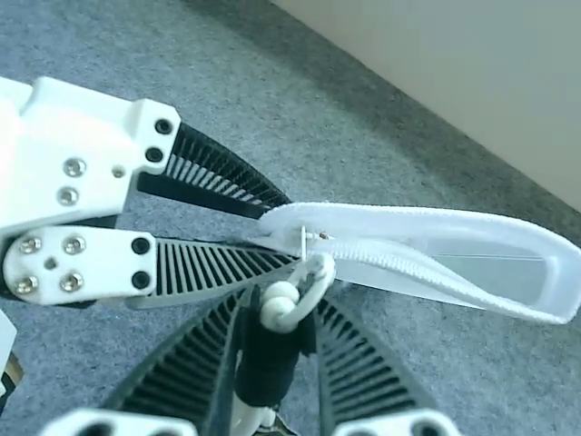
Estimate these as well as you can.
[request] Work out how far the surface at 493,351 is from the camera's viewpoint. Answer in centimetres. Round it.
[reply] 33
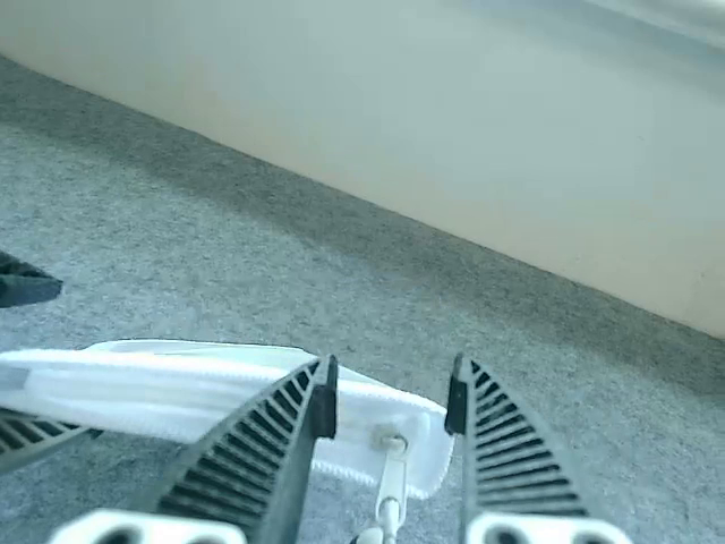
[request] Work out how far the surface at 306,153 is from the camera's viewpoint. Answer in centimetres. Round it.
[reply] 54
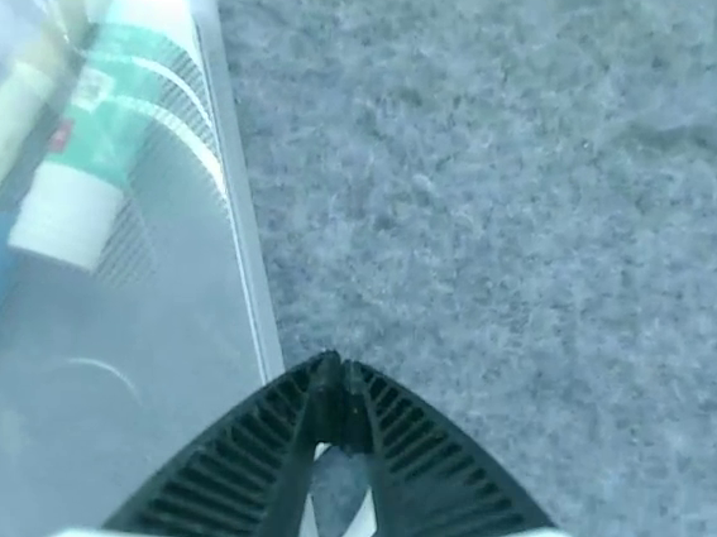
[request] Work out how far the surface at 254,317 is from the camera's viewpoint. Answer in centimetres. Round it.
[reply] 14
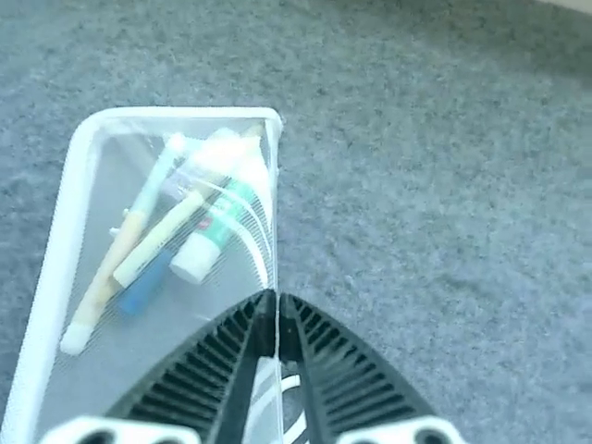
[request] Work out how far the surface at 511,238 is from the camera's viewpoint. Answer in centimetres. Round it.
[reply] 27
